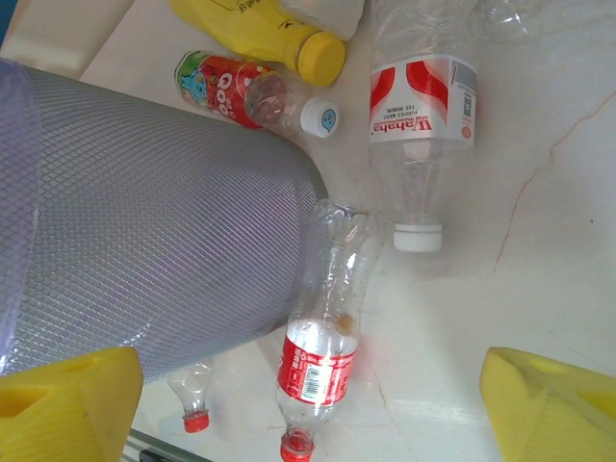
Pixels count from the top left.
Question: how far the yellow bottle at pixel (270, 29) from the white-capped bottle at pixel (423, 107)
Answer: 17.4 cm.

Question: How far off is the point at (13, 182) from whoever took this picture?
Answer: 16.6 cm.

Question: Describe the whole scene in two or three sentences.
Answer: Several plastic bottles lie on a pale, marble-like surface with thin brownish veins, around a tipped-over mesh basket. Some of the bottles are clear with red or white caps, and one is yellow. Two yellow gripper fingers show at the lower left and lower right edges.

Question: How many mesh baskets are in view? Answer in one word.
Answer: One

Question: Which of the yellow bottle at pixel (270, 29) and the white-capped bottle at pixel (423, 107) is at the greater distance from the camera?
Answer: The yellow bottle.

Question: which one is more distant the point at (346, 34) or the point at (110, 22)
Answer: The point at (110, 22).

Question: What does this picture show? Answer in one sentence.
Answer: It shows a gripper's view of plastic bottles scattered around a mesh basket lying on its side on a pale surface.

